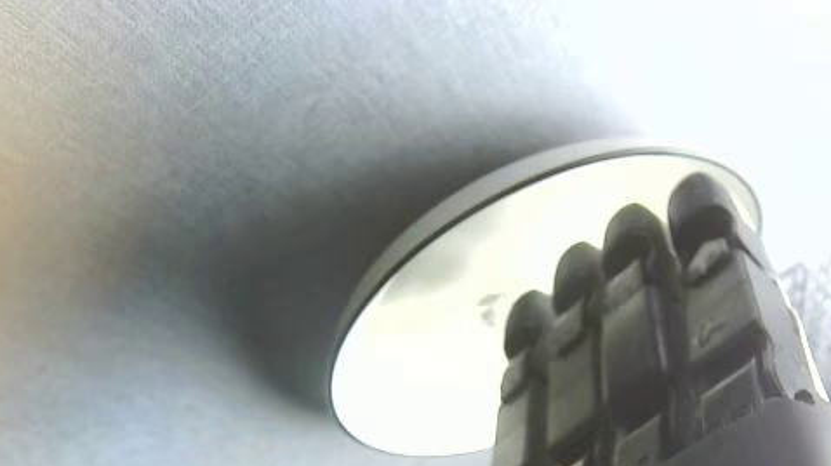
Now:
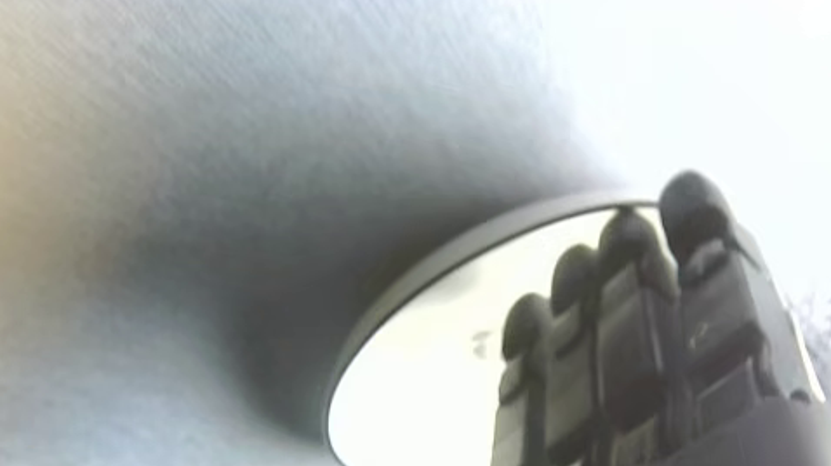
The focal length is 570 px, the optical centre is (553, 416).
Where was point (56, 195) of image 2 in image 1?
[36, 141]
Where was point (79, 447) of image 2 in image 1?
[76, 416]
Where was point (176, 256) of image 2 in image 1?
[167, 210]
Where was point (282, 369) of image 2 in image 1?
[283, 335]
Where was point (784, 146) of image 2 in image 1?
[810, 98]
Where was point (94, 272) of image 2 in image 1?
[82, 227]
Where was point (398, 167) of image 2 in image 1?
[401, 114]
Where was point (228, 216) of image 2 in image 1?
[221, 166]
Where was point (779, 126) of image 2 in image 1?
[805, 74]
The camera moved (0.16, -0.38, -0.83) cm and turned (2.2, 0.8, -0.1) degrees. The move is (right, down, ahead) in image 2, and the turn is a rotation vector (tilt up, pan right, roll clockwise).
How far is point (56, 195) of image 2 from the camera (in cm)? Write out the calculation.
Same point in image 1: (36, 141)
Lens distortion: too large to triangulate
Depth ≈ 12.7 cm
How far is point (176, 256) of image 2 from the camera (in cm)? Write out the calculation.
Same point in image 1: (167, 210)
Lens distortion: small
Without the rotation = (167, 210) rotated by (-2.2, -0.8, 0.1) degrees = (161, 232)
Disparity in y = 232 − 256 = -24 px
Pixels from centre = 232 − 416 = -184 px
Depth = (focal length × move down − pixels from centre × move ahead) ÷ disparity = (570 × (-0.38) − (-184) × (-0.83)) ÷ (-24) = (-216.6 − 152.72) ÷ (-24) = -369.32 ÷ (-24) = 15.4 cm
